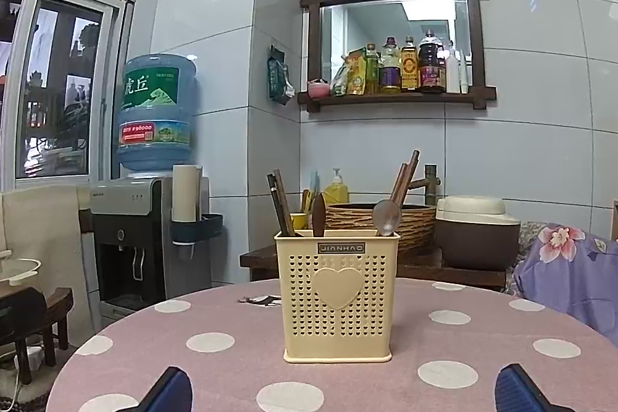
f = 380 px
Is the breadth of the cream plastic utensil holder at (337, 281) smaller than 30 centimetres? Yep.
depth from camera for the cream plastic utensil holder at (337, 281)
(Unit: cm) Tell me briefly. In camera coordinates, the cream plastic utensil holder at (337, 281) has a depth of 43.2 centimetres.
